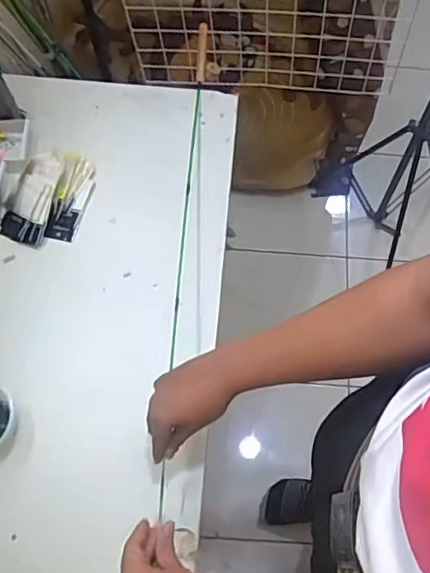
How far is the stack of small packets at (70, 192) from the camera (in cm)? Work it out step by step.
Opposite edges: (82, 157), (60, 241)
Actual size ≈ 14.2 cm
Size in the image = √((82 − 60)² + (241 − 157)²) = 87 px
Focal length ≈ 540 px
Depth = focal length × actual size ÷ size in the image = 540 × 14.2 ÷ 87 = 88.1 cm
